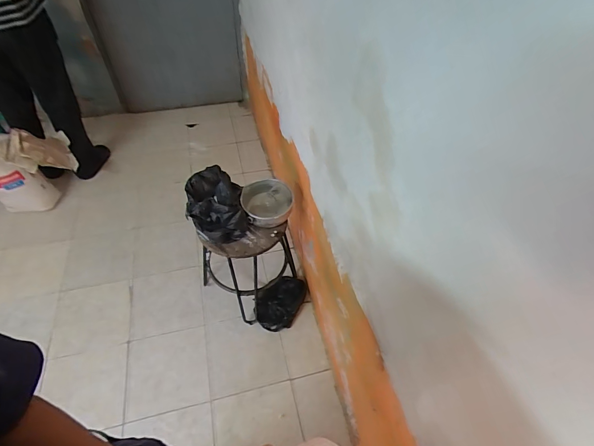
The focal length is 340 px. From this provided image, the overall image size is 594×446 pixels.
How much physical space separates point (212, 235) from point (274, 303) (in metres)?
0.48

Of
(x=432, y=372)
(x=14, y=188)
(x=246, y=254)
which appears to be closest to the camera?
(x=432, y=372)

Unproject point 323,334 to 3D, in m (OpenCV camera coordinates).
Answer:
(0.110, 0.459, 1.402)

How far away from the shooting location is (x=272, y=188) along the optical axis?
1.28m

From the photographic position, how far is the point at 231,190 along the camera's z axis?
118.3 centimetres

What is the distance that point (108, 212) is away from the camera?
1.84 m

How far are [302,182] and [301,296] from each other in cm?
53.6

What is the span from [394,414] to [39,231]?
1851mm

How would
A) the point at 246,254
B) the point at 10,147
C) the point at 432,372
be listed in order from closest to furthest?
the point at 432,372, the point at 246,254, the point at 10,147

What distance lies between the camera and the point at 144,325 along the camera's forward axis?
1.43m

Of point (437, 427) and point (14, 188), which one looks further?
point (14, 188)

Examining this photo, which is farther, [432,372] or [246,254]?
[246,254]

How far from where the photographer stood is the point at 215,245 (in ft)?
3.85

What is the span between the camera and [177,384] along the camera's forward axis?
51.61 inches

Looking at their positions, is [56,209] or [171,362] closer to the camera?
[171,362]

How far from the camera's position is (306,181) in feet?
4.01

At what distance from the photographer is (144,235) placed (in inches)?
70.10

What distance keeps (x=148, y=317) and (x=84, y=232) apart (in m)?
0.65

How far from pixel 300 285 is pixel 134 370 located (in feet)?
2.44

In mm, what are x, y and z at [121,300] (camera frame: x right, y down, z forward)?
(-771, 342, 1491)

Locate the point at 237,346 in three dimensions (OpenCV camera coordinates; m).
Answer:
(-0.248, 0.516, 1.416)

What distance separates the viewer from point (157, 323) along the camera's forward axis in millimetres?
1434

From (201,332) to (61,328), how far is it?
583 mm
